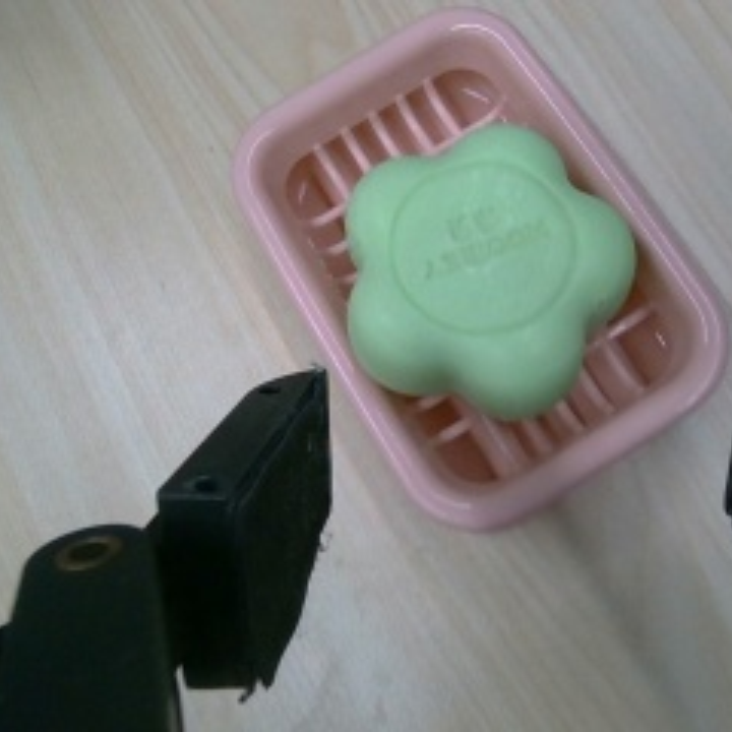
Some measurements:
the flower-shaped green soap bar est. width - 2.4 inches
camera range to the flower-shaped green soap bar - 5.2 inches
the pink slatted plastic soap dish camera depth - 5.7 inches
